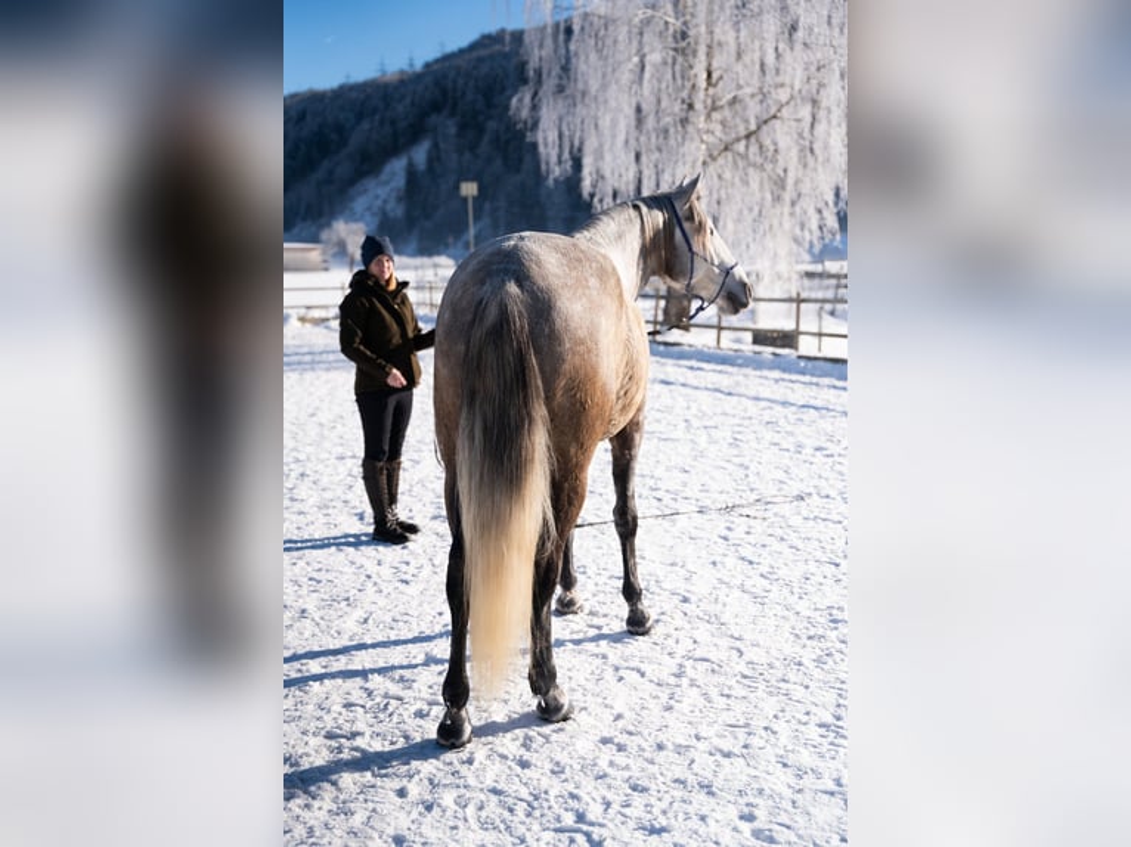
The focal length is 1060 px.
Q1. How far into the scene is the horse located at (552,419), counting from the camera? Roughly is fine. Tell me briefly.
A1. Close to 370cm.

